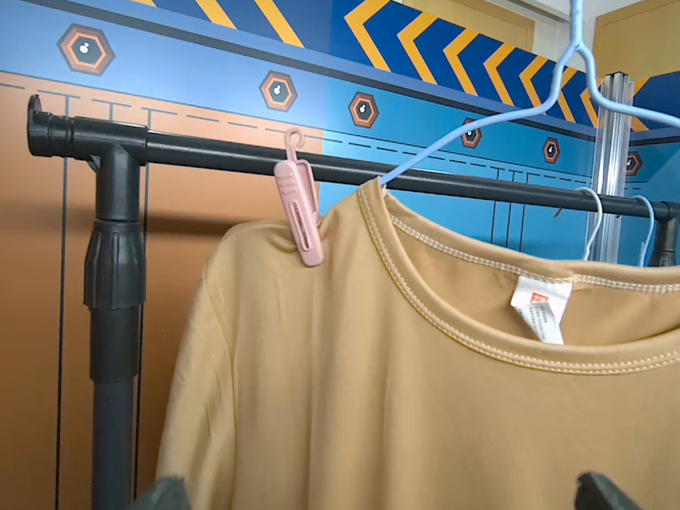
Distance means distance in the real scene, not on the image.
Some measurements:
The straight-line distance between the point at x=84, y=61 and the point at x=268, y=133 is 0.19m.
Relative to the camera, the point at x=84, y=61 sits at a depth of 0.47m.
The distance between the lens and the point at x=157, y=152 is 0.29m.
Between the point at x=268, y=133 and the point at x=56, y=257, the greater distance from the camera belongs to the point at x=268, y=133.
